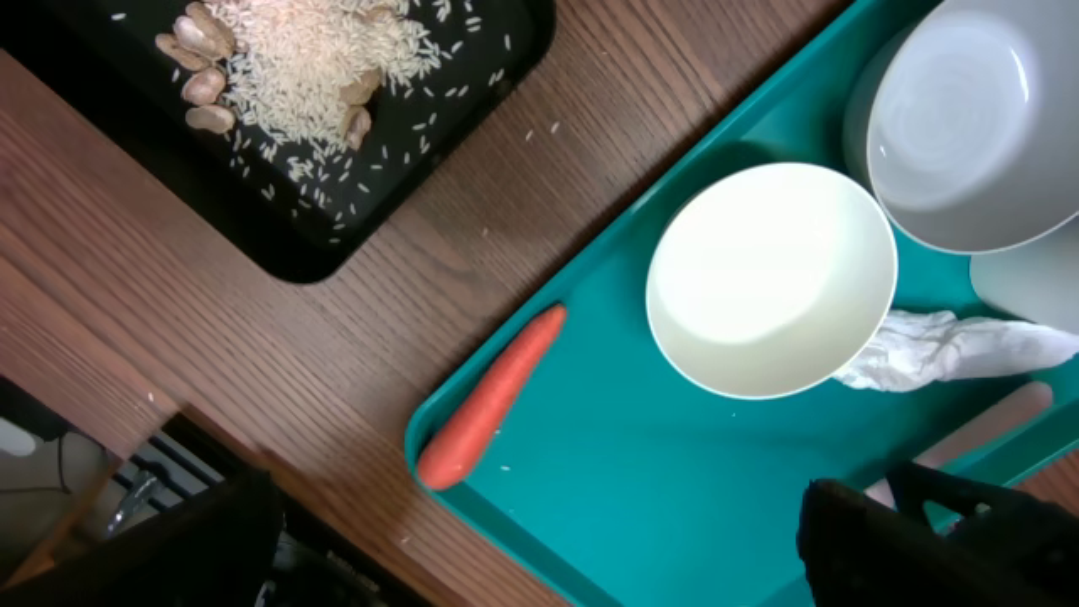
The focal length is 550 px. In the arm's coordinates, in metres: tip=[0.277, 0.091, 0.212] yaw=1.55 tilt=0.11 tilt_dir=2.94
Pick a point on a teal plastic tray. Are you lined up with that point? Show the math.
Teal plastic tray: at (638, 503)
Where the gripper would land: (531, 228)
Error right in the picture ≈ 0.073 m
Error up in the picture ≈ -0.186 m
Picture right, in the arm's axes = (cos(yaw), sin(yaw)) = (cos(1.55), sin(1.55)) = (0.021, 1.000)
Picture up, in the arm's axes = (-sin(yaw), cos(yaw)) = (-1.000, 0.021)
Move = error right * picture right + error up * picture up = 0.073 * (0.021, 1.000) + (-0.186) * (-1.000, 0.021) = (0.188, 0.069) m
Target = tip + move = (0.277, 0.091) + (0.188, 0.069) = (0.465, 0.160) m
Distance to move = sqrt(0.188^2 + 0.069^2) = 0.200 m
Lined up (within 0.02 m)? 0.200 >= 0.02, so no
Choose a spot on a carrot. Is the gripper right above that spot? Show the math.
Carrot: at (456, 449)
Where the gripper would land: (531, 228)
Error right in the picture ≈ -0.042 m
Error up in the picture ≈ -0.124 m
Picture right, in the arm's axes = (cos(yaw), sin(yaw)) = (cos(1.55), sin(1.55)) = (0.021, 1.000)
Picture up, in the arm's axes = (-sin(yaw), cos(yaw)) = (-1.000, 0.021)
Move = error right * picture right + error up * picture up = -0.042 * (0.021, 1.000) + (-0.124) * (-1.000, 0.021) = (0.123, -0.045) m
Target = tip + move = (0.277, 0.091) + (0.123, -0.045) = (0.400, 0.046) m
Distance to move = sqrt(0.123^2 + (-0.045)^2) = 0.131 m
Lined up (within 0.02 m)? 0.131 >= 0.02, so no
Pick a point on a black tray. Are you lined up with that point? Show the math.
Black tray: at (91, 56)
Where the gripper would land: (531, 228)
Error right in the picture ≈ -0.216 m
Error up in the picture ≈ 0.085 m
Picture right, in the arm's axes = (cos(yaw), sin(yaw)) = (cos(1.55), sin(1.55)) = (0.021, 1.000)
Picture up, in the arm's axes = (-sin(yaw), cos(yaw)) = (-1.000, 0.021)
Move = error right * picture right + error up * picture up = -0.216 * (0.021, 1.000) + 0.085 * (-1.000, 0.021) = (-0.090, -0.214) m
Target = tip + move = (0.277, 0.091) + (-0.090, -0.214) = (0.187, -0.123) m
Distance to move = sqrt((-0.090)^2 + (-0.214)^2) = 0.232 m
Lined up (within 0.02 m)? 0.232 >= 0.02, so no
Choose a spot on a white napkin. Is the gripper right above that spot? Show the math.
White napkin: at (928, 348)
Where the gripper would land: (531, 228)
Error right in the picture ≈ 0.225 m
Error up in the picture ≈ -0.061 m
Picture right, in the arm's axes = (cos(yaw), sin(yaw)) = (cos(1.55), sin(1.55)) = (0.021, 1.000)
Picture up, in the arm's axes = (-sin(yaw), cos(yaw)) = (-1.000, 0.021)
Move = error right * picture right + error up * picture up = 0.225 * (0.021, 1.000) + (-0.061) * (-1.000, 0.021) = (0.066, 0.224) m
Target = tip + move = (0.277, 0.091) + (0.066, 0.224) = (0.343, 0.315) m
Distance to move = sqrt(0.066^2 + 0.224^2) = 0.234 m
Lined up (within 0.02 m)? 0.234 >= 0.02, so no
